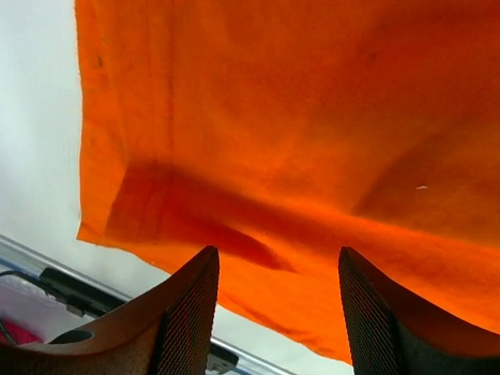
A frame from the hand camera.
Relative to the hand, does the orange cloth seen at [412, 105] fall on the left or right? Right
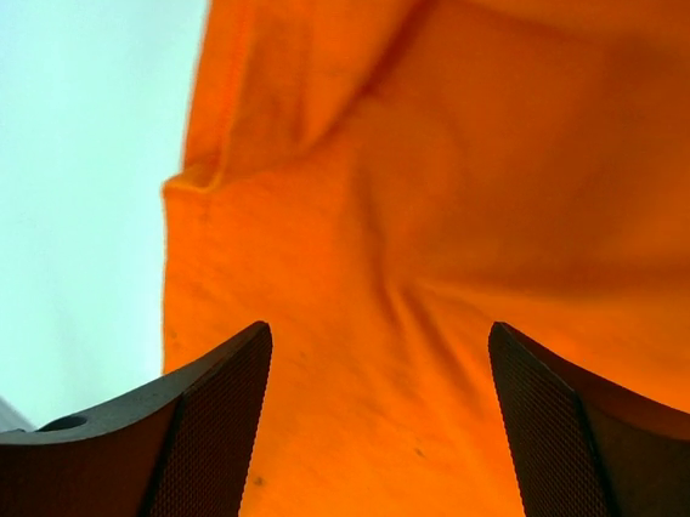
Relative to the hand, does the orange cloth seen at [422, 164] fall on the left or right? Right
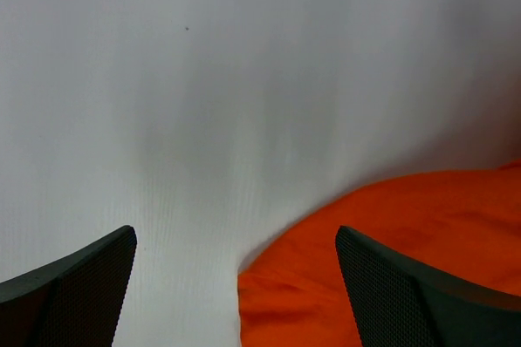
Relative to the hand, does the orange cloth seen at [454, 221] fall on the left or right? Right
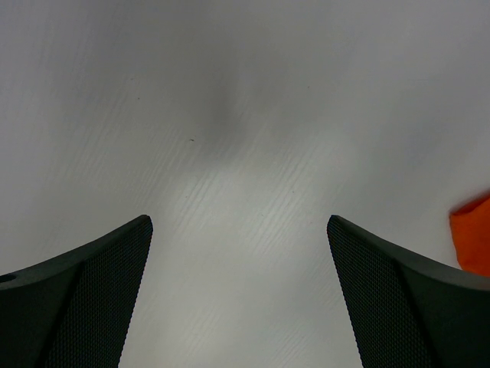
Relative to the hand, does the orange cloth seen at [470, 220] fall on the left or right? Right
